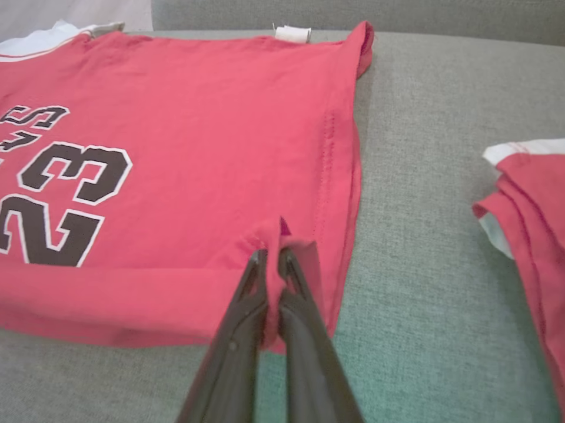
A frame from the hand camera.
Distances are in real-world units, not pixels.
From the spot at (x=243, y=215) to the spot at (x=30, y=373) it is fourteen centimetres.
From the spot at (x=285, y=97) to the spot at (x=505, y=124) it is fourteen centimetres.
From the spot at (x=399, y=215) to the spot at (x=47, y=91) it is twenty-nine centimetres.
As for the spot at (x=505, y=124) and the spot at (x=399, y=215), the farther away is the spot at (x=505, y=124).
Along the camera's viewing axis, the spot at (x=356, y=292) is fourteen centimetres out.
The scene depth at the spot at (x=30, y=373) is fourteen centimetres.
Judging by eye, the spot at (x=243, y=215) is sixteen centimetres from the camera.
